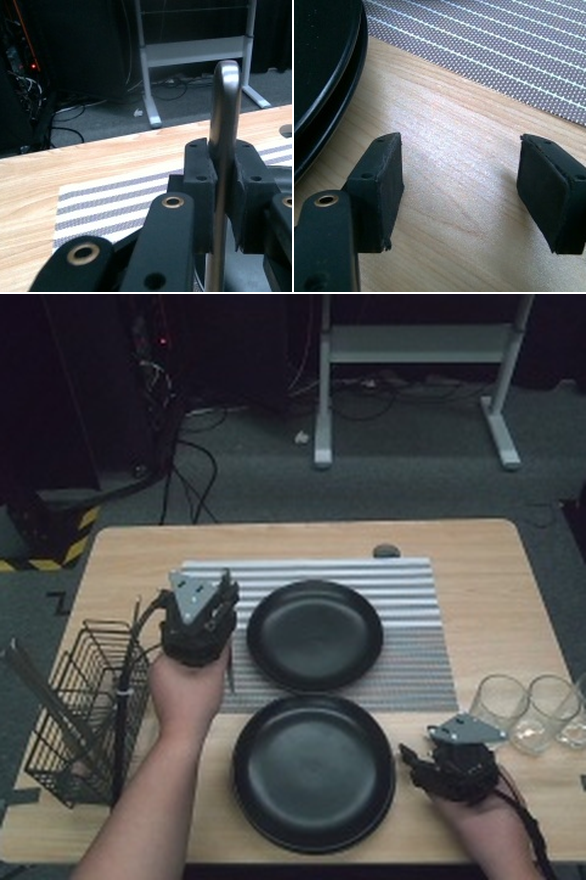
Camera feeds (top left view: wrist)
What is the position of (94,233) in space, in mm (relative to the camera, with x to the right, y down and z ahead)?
(-56, 99, 308)

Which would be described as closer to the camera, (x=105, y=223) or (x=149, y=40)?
(x=105, y=223)

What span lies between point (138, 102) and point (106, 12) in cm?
64.1

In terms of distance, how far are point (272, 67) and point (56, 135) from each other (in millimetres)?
1799

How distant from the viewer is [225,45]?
1738 mm

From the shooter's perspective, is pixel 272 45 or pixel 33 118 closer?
pixel 33 118

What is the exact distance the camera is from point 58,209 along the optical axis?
1.131ft

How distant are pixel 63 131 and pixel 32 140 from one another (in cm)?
24.0

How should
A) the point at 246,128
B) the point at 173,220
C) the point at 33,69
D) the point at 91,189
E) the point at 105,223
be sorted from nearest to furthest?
the point at 173,220
the point at 105,223
the point at 91,189
the point at 246,128
the point at 33,69

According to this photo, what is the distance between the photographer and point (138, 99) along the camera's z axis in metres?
1.915

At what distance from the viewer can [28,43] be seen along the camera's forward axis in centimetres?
168.3

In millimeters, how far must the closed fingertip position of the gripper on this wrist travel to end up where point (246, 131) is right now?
347

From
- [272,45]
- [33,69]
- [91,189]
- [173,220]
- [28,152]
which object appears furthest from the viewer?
[272,45]

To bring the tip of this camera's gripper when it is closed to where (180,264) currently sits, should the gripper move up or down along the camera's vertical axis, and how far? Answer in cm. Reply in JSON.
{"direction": "down", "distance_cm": 1.6}

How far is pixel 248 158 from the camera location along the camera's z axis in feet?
0.289

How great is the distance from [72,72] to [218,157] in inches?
70.35

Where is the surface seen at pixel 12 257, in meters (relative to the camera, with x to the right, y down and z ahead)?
(-0.136, 0.116, 0.301)

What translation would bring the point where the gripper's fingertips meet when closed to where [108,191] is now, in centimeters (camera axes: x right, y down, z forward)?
(-7.6, 5.3, 24.9)

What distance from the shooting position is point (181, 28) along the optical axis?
5.860 ft

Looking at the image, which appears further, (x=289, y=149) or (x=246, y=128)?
(x=246, y=128)

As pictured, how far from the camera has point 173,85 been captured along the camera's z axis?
80.54 inches

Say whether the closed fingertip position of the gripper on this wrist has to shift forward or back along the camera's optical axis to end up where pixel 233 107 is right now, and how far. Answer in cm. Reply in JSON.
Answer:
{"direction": "back", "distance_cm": 2.7}

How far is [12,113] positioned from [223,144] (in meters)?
1.430

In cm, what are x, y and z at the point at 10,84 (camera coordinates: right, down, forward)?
(-59.6, -27.5, 129.4)

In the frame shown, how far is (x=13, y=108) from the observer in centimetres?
134.7

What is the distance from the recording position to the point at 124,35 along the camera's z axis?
174.5 centimetres

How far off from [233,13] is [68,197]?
1.844 m
